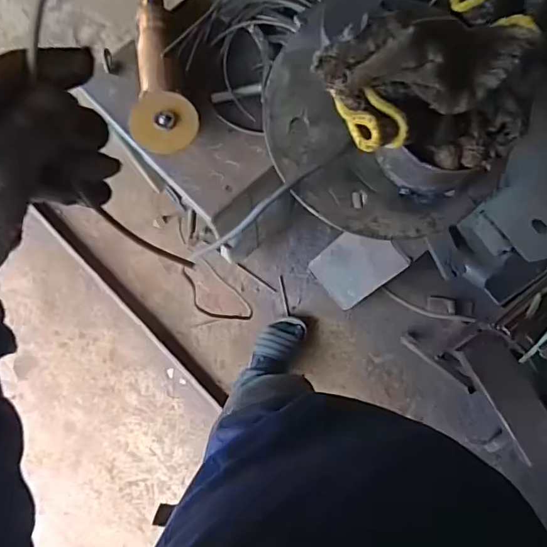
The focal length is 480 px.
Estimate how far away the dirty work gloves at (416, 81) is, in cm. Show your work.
Edge pixels: (314, 57), (534, 57)
Actual span: about 17.1 cm
Span in pixels = 534 - 314 = 220 px
Distance = focal length * actual span / span in pixels = 480 * 17.1 / 220 = 37.3 cm
